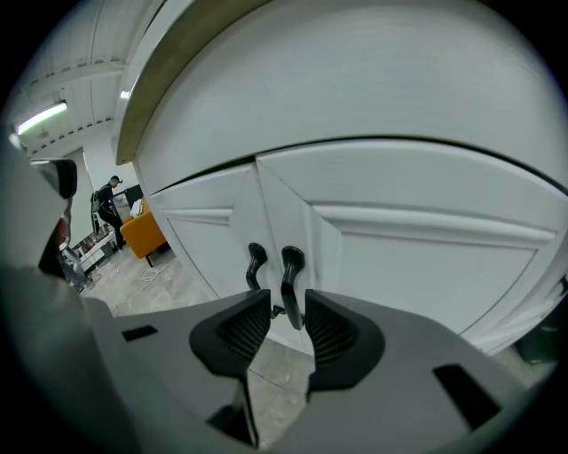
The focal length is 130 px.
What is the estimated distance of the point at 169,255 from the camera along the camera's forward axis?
1.195m

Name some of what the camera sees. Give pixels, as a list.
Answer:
- white two-door cabinet (417, 257)

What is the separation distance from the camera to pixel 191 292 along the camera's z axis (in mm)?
763
